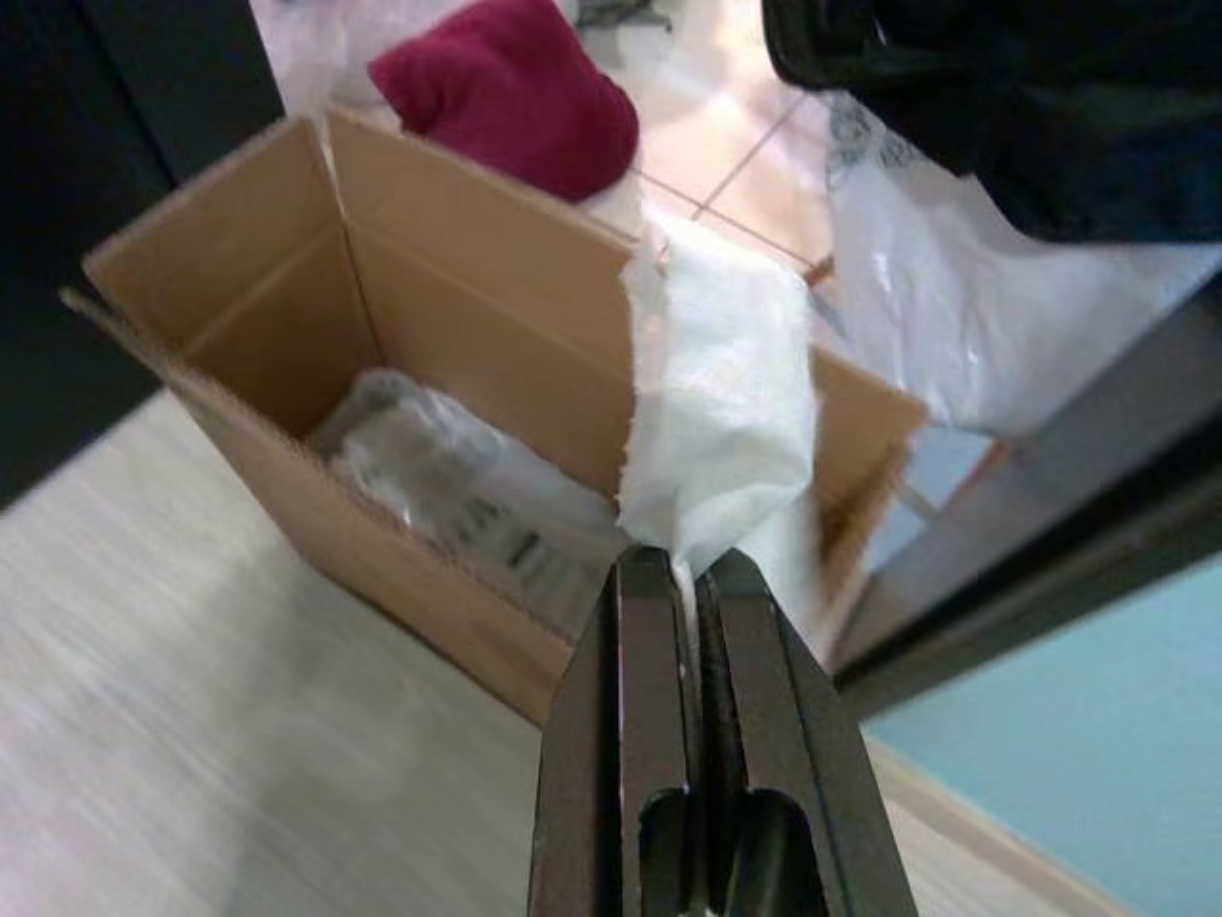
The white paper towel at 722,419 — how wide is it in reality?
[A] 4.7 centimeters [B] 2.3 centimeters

B

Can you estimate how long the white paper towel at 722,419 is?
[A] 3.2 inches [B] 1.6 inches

B

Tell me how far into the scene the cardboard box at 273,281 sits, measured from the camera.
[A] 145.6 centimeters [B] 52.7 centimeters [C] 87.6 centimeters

B

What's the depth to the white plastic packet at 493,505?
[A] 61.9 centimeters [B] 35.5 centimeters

A

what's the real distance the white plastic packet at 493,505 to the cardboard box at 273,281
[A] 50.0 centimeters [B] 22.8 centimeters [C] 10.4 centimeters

B

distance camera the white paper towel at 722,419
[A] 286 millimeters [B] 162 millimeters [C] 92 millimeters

C

